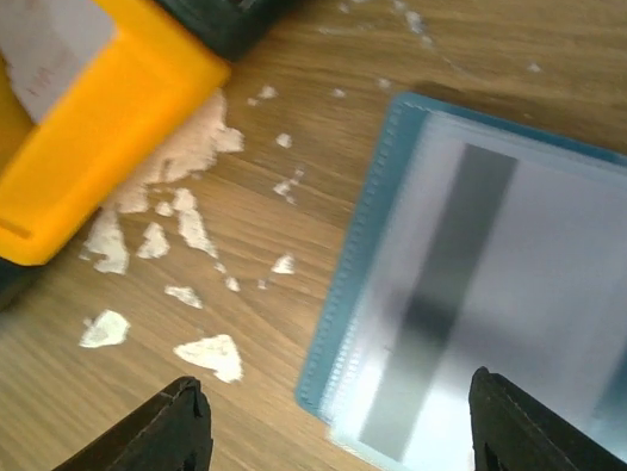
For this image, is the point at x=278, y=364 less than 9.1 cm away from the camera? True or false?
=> False.
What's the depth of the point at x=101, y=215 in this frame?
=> Roughly 21.3 cm.
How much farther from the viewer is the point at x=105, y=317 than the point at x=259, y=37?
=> Roughly 8.7 cm.
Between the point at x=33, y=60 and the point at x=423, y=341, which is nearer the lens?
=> The point at x=423, y=341.
